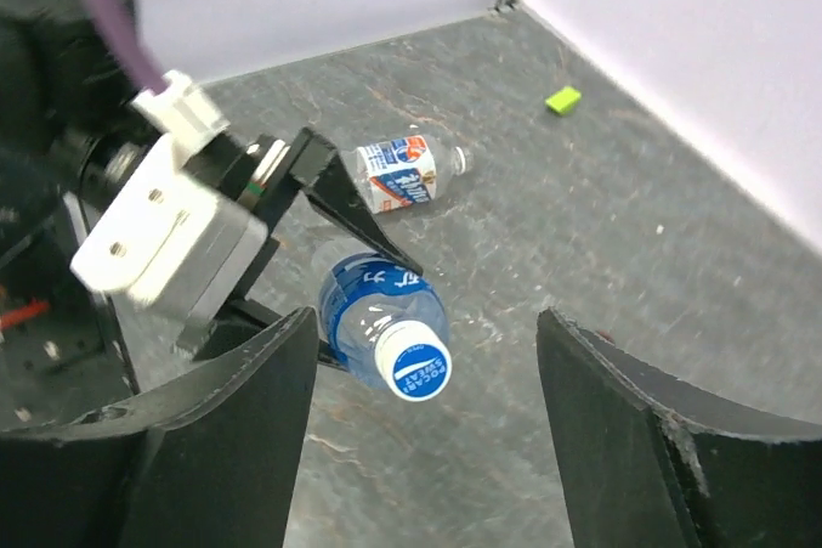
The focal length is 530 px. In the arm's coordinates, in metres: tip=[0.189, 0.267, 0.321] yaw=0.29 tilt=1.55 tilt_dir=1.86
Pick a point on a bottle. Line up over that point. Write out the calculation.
Bottle: at (383, 314)
Going straight down, the gripper lands at: (384, 531)
Offset right in the image ≈ -0.013 m
Offset up in the image ≈ 0.057 m
Image right, in the arm's axes = (cos(yaw), sin(yaw)) = (cos(0.29), sin(0.29)) = (0.958, 0.286)
Image up, in the arm's axes = (-sin(yaw), cos(yaw)) = (-0.286, 0.958)
Move = offset right × image right + offset up × image up = -0.013 × (0.958, 0.286) + 0.057 × (-0.286, 0.958) = (-0.029, 0.051) m
Goal = tip + move = (0.189, 0.267) + (-0.029, 0.051) = (0.160, 0.318) m
Length of the move = √((-0.029)² + 0.051²) = 0.059 m
Lined up before moving (within 0.02 m)? 0.059 ≥ 0.02, so no
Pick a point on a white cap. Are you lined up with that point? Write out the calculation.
White cap: at (411, 352)
Going straight down, the gripper lands at: (384, 531)
Offset right in the image ≈ 0.000 m
Offset up in the image ≈ 0.026 m
Image right, in the arm's axes = (cos(yaw), sin(yaw)) = (cos(0.29), sin(0.29)) = (0.958, 0.286)
Image up, in the arm's axes = (-sin(yaw), cos(yaw)) = (-0.286, 0.958)
Move = offset right × image right + offset up × image up = 0.000 × (0.958, 0.286) + 0.026 × (-0.286, 0.958) = (-0.007, 0.025) m
Goal = tip + move = (0.189, 0.267) + (-0.007, 0.025) = (0.182, 0.292) m
Length of the move = √((-0.007)² + 0.025²) = 0.026 m
Lined up (within 0.02 m)? 0.026 ≥ 0.02, so no
